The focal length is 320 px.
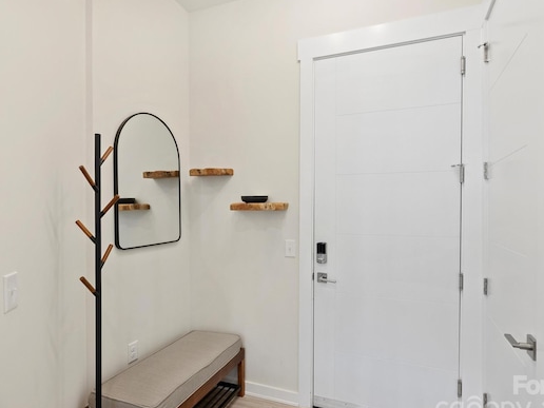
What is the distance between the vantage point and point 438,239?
182 centimetres

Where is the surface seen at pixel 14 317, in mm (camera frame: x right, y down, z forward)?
(-1079, 480, 1357)

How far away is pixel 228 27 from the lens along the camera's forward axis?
243cm

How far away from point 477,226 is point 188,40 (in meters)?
2.46

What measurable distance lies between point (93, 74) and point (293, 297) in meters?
1.81

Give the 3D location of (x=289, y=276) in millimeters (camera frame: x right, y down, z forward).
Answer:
(126, 516, 2214)

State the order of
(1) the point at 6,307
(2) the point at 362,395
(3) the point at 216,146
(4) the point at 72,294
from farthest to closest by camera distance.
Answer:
(3) the point at 216,146 > (2) the point at 362,395 > (4) the point at 72,294 > (1) the point at 6,307

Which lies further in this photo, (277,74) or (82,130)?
(277,74)

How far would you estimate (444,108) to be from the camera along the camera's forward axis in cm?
181

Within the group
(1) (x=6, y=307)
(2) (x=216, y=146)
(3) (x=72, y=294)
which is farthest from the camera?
(2) (x=216, y=146)

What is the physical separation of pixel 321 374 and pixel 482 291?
3.75 feet

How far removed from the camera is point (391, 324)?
1918 millimetres

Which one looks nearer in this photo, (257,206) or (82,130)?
(82,130)

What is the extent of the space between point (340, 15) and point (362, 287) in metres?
1.78

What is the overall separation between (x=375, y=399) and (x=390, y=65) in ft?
6.90

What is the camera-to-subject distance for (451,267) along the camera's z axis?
5.84ft

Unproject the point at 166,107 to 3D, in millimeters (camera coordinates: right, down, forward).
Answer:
(-760, -698, 2331)

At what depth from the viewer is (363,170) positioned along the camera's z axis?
2017mm

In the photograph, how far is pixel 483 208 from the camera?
1.70 m

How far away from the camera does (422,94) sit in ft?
6.13

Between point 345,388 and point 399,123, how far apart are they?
174 cm

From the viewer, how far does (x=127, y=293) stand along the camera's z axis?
197 cm

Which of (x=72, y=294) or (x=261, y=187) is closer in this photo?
(x=72, y=294)
